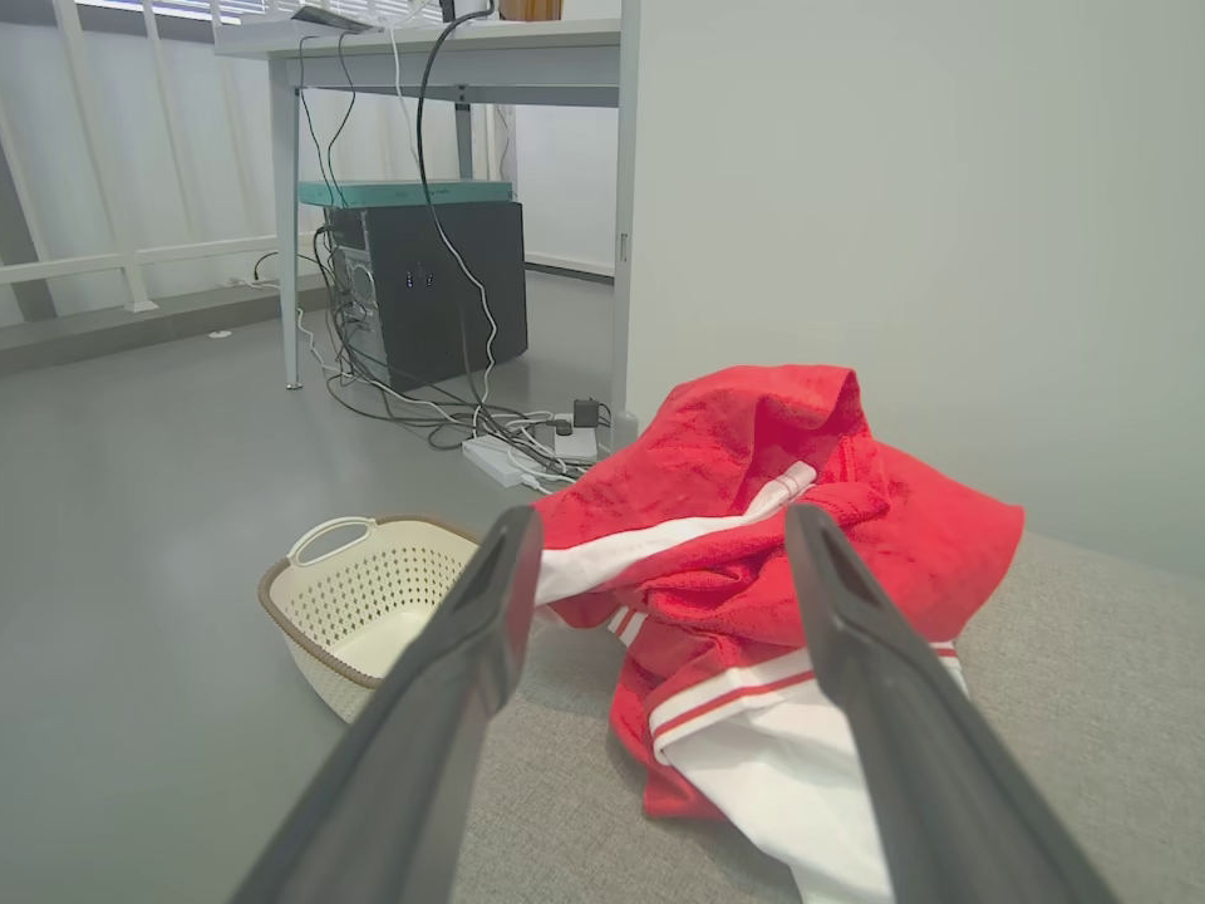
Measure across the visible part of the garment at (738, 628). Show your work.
True span ≈ 19.8 cm
Opposite edges: (670, 816), (834, 367)
Span in pixels = sqrt((834 - 670)^2 + (816 - 367)^2) = 478 px
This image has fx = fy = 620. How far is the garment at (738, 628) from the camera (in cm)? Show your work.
Distance = focal length * true span / span in pixels = 620 * 19.8 / 478 = 25.7 cm
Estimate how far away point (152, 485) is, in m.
1.152
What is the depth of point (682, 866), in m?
0.235
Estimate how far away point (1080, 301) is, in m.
0.636
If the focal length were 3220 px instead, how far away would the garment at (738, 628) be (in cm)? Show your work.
Distance = focal length * true span / span in pixels = 3220 * 19.8 / 478 = 133.4 cm
